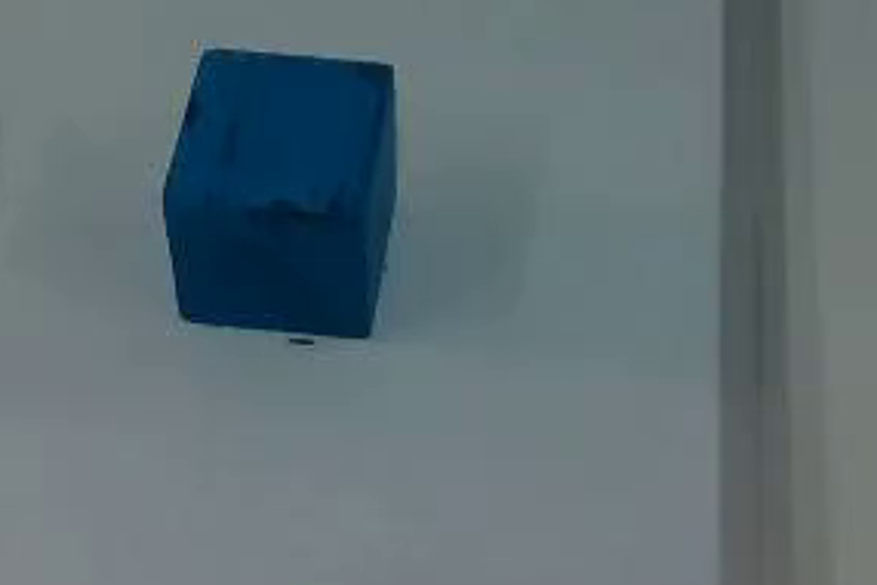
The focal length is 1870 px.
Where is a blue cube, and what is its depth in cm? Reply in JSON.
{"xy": [281, 173], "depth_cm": 43.3}
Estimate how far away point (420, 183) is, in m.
0.496
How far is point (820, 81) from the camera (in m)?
0.521
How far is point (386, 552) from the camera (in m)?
0.425
